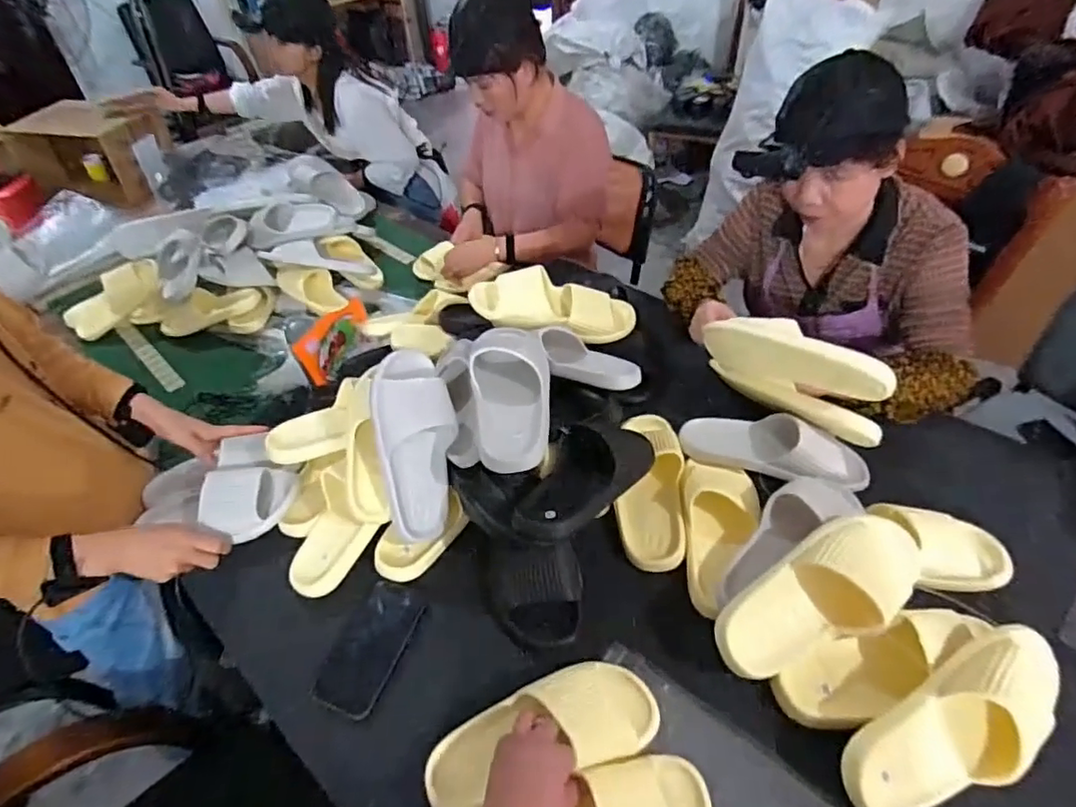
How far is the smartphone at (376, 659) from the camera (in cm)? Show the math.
Edges: (403, 585), (334, 711)
Physical span parallel to the image plane ≈ 18.2 cm
Span in pixels = √((403 - 334)² + (711 - 585)²) = 144 px
Focal length ≈ 580 px
Depth = focal length · physical span / span in pixels = 580 · 18.2 / 144 = 73.3 cm
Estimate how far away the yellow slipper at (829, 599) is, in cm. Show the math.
Edges: (715, 637), (919, 550)
Physical span parallel to the image plane ≈ 25.5 cm
Span in pixels = √((919 - 715)² + (637 - 550)²) = 222 px
Depth = focal length · physical span / span in pixels = 580 · 25.5 / 222 = 66.6 cm
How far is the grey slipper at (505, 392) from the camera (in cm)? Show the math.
Edges: (509, 328), (509, 473)
Physical span parallel to the image plane ≈ 19.8 cm
Span in pixels = 473 - 328 = 145 px
Depth = focal length · physical span / span in pixels = 580 · 19.8 / 145 = 79.2 cm
